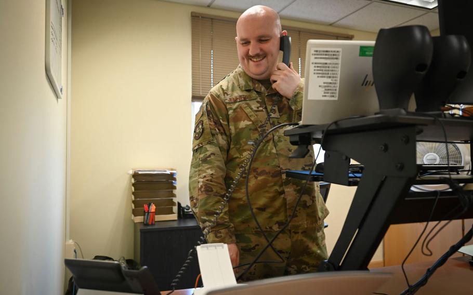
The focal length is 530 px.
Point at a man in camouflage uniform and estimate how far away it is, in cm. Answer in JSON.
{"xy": [268, 165], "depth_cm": 177.6}
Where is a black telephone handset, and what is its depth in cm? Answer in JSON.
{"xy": [285, 49], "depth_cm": 187.0}
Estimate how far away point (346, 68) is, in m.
1.284
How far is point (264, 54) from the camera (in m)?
1.814
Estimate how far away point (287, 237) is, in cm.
176.3
